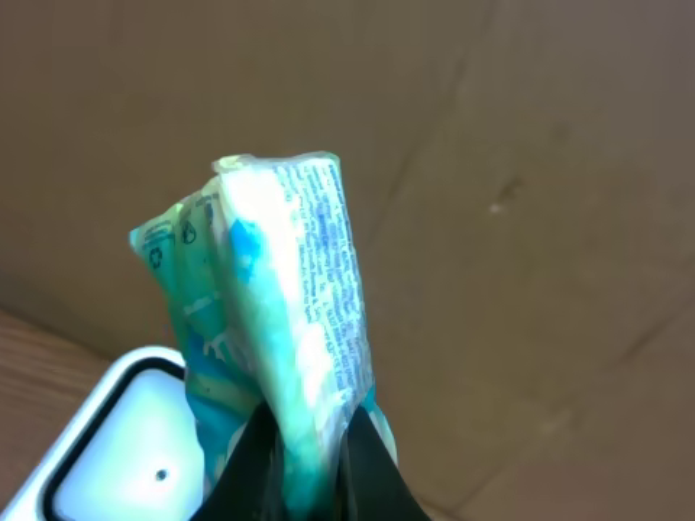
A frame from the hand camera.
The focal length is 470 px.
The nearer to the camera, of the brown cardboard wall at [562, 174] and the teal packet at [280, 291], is the teal packet.
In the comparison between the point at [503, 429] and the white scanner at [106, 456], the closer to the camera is the white scanner at [106, 456].
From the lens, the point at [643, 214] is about twenty-one centimetres away.
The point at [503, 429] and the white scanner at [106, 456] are twenty-three centimetres apart.
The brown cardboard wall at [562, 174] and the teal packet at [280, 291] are seventeen centimetres apart.
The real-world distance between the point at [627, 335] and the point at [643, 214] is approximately seven centimetres.
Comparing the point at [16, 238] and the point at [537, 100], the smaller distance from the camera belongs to the point at [537, 100].
